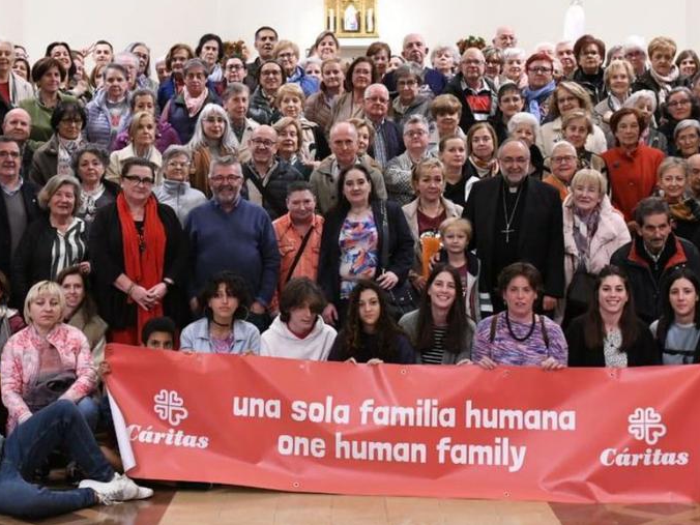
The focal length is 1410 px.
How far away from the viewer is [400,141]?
10417 mm

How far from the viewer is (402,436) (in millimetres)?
7598

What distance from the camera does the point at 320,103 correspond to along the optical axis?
36.8 feet

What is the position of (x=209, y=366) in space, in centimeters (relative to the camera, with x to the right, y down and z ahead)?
(-77, 57, 773)

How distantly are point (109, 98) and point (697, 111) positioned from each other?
4.42 meters

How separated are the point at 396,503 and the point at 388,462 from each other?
294mm

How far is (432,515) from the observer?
23.4 feet

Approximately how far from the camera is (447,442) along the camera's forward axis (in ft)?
24.9

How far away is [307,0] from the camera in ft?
70.4

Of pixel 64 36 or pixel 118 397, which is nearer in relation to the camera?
pixel 118 397

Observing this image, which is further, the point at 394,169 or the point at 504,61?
the point at 504,61

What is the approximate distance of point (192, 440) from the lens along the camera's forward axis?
25.3 ft

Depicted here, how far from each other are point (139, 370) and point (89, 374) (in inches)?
11.2

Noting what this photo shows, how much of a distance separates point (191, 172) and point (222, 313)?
2034 millimetres

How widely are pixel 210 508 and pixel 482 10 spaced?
15.3m

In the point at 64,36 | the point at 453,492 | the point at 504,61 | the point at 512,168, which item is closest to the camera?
the point at 453,492

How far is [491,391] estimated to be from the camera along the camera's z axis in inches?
299

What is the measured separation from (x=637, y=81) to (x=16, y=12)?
10.4 metres

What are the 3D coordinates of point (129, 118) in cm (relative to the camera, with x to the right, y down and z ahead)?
(-163, -107, 1048)

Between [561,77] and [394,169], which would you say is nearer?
[394,169]

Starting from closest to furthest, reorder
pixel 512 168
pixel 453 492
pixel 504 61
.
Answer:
pixel 453 492
pixel 512 168
pixel 504 61

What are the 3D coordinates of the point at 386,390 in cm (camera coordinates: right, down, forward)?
(20, 69, 764)

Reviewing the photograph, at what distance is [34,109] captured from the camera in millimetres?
10553
